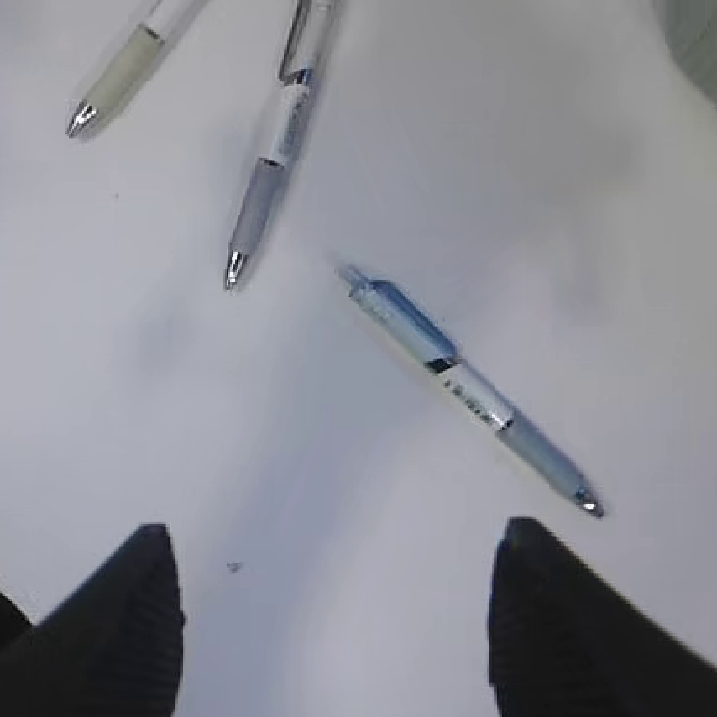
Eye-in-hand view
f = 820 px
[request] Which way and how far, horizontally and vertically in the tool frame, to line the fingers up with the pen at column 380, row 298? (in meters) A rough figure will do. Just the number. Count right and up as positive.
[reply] 0.02, -0.04
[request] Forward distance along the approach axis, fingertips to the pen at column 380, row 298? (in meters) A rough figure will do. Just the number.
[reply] 0.22
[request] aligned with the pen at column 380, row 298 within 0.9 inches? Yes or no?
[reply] no
